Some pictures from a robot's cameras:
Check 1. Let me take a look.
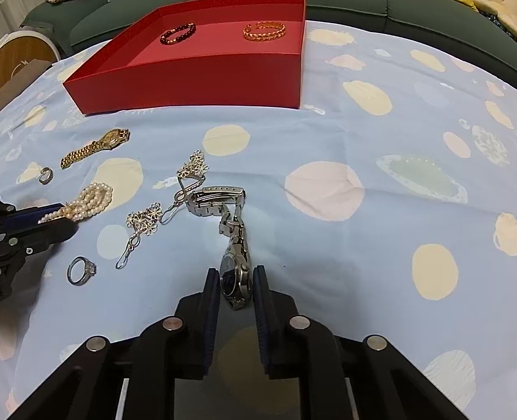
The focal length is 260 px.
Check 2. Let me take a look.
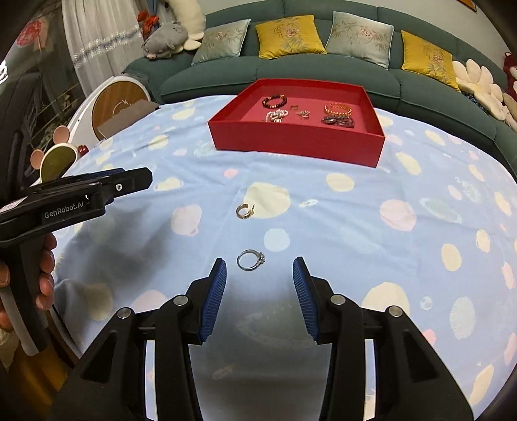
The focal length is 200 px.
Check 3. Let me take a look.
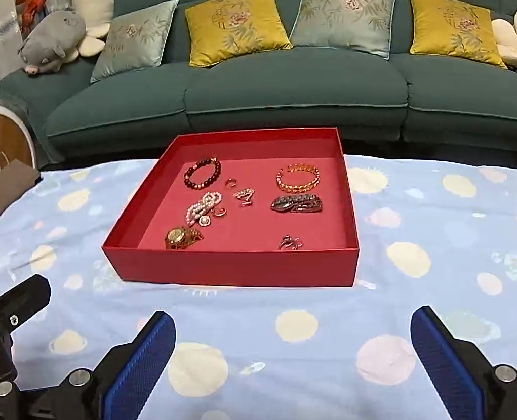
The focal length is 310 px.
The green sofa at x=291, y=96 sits 874mm from the camera.
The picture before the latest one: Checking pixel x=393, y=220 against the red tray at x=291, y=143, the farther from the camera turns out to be the red tray at x=291, y=143.
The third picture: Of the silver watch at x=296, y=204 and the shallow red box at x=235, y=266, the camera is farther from the silver watch.
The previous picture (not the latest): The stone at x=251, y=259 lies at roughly 173mm from the camera.
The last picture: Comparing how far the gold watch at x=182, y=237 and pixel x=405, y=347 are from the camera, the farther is the gold watch at x=182, y=237.
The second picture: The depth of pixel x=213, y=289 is 91mm.
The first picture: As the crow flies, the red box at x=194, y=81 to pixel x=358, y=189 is 144mm.
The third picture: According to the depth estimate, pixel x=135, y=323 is 260mm from the camera.
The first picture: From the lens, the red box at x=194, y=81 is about 177mm away.
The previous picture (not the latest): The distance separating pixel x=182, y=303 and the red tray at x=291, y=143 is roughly 225mm.
